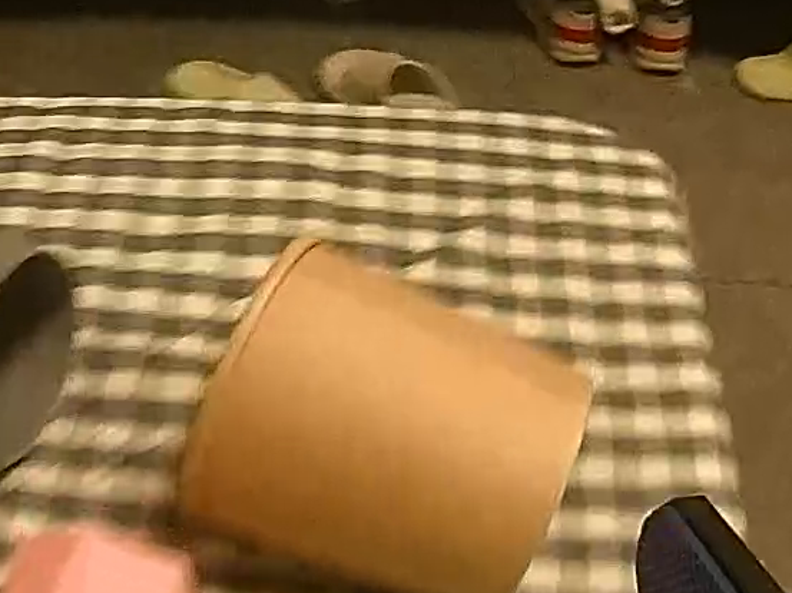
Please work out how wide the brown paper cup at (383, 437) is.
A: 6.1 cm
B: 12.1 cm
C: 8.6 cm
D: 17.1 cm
C: 8.6 cm
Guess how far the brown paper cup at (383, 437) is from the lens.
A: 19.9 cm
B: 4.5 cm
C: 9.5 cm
A: 19.9 cm
